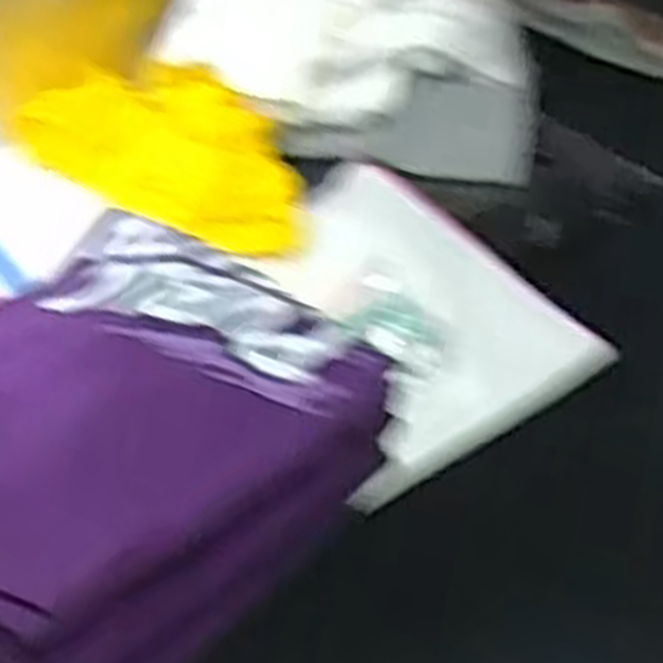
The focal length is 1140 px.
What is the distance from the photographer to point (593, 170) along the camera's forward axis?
107.8 cm

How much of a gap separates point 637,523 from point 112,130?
57.7 cm

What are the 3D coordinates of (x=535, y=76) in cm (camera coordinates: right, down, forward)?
(18.6, -23.2, 106.5)

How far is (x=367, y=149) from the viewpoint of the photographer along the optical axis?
1023 mm

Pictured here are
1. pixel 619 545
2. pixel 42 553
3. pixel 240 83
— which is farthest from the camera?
pixel 240 83

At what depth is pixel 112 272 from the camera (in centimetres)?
82.6

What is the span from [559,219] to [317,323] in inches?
13.08

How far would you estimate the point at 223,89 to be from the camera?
3.297 feet

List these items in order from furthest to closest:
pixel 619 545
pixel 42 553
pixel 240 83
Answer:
pixel 240 83 → pixel 619 545 → pixel 42 553

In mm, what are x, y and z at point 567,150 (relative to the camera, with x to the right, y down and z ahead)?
(221, -168, 1081)

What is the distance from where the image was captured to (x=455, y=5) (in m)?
0.997

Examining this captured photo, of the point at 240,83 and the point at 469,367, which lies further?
the point at 240,83

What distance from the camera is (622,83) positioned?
1102mm

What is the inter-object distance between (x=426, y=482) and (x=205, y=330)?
0.692 feet

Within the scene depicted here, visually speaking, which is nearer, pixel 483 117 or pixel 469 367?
pixel 469 367

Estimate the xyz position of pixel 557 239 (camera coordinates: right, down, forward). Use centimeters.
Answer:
(20.0, -8.1, 101.4)

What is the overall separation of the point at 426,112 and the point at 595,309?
0.749 ft

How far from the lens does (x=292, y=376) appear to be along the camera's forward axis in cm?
76.0

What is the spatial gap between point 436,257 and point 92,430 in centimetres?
36.8

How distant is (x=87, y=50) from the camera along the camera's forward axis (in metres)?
1.053

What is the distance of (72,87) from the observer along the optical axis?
1.068m

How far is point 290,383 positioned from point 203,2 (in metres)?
0.412

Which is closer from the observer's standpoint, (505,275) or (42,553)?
(42,553)
